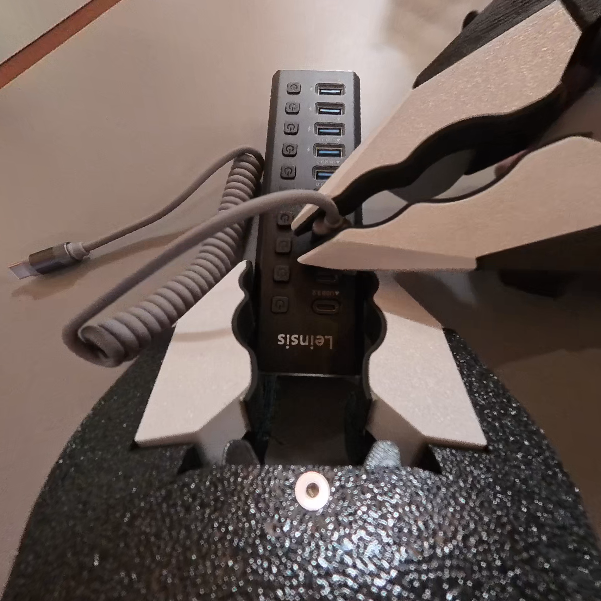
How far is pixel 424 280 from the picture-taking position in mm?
152

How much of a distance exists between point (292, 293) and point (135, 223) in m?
0.10

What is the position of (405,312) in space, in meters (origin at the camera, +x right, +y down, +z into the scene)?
(0.037, 0.004, 0.098)

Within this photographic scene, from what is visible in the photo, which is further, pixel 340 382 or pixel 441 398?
pixel 340 382

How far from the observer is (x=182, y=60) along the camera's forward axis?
20.6 cm

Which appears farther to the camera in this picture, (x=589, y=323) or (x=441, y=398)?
(x=589, y=323)

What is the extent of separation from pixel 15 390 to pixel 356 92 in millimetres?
230

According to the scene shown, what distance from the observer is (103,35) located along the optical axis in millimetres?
215

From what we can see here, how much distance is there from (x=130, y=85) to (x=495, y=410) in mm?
276

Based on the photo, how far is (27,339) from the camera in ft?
0.48

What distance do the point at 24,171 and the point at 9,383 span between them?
5.05 inches

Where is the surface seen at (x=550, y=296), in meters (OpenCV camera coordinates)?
(0.134, -0.002, 0.147)

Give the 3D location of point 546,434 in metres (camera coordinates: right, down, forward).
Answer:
(0.113, 0.061, 0.127)

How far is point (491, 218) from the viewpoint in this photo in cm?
8.0

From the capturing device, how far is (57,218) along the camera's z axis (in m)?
0.17

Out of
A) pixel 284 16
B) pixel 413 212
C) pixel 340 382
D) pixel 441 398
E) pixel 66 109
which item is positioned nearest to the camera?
pixel 441 398

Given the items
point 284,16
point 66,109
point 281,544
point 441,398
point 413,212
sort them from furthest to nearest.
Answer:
1. point 284,16
2. point 66,109
3. point 413,212
4. point 441,398
5. point 281,544

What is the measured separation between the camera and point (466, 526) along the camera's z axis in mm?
46

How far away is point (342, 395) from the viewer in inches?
5.34

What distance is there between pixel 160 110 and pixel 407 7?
212 millimetres

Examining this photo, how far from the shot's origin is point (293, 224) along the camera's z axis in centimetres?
11.9

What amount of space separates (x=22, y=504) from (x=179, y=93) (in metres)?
0.24

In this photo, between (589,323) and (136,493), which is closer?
(136,493)
